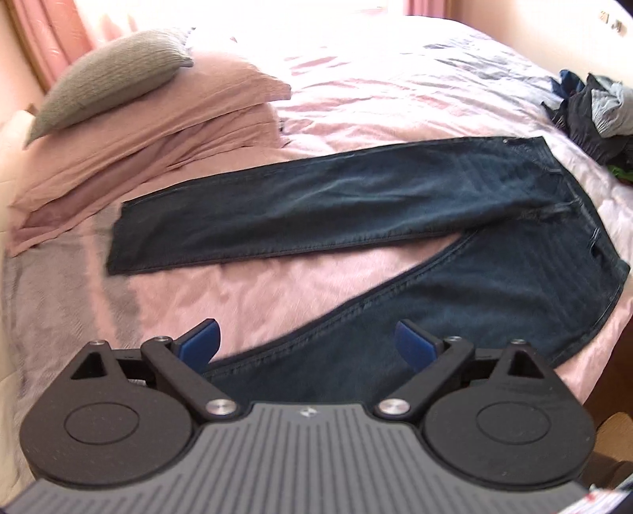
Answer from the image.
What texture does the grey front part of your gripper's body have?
Parallel raised ridges
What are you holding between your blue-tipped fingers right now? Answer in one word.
Nothing
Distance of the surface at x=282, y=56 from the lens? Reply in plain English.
Somewhere near 835 millimetres.
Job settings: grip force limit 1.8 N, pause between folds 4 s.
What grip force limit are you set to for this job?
The grip force limit is 1.8 N.
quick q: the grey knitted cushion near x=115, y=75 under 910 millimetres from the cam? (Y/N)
Y.
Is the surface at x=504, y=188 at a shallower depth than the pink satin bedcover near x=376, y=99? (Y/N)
Y.
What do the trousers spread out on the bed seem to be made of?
They seem to be made of dark blue denim.
